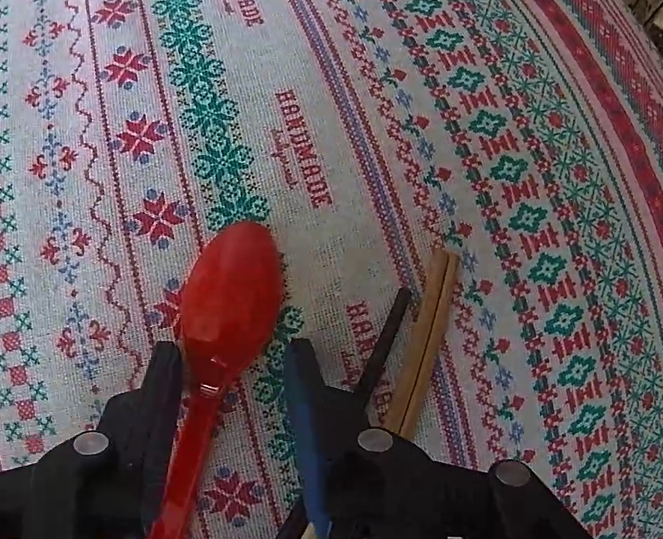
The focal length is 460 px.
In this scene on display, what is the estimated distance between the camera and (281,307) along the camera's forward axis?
132 millimetres

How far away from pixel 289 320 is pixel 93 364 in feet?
0.196

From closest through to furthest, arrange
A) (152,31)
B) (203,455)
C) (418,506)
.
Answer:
(418,506), (203,455), (152,31)

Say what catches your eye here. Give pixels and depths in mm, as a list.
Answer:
- chopsticks (421,332): 134 mm
- red plastic spoon (230,302): 115 mm

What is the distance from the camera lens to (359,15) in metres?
0.154

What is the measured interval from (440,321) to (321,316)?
0.036 m

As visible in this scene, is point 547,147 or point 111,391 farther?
point 547,147

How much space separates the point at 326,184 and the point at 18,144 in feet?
0.355

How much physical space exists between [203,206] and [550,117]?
13.4 centimetres

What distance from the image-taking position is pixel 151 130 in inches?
5.33

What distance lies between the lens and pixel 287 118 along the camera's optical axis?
0.468ft

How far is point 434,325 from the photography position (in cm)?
13.5

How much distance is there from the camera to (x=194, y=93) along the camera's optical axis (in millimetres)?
140

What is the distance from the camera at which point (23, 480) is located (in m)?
0.063

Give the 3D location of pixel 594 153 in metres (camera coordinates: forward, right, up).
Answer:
(0.157, 0.107, 0.042)

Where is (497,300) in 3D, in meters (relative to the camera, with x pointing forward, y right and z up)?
(0.141, 0.054, -0.010)

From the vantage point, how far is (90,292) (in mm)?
124

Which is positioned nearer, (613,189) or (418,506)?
(418,506)
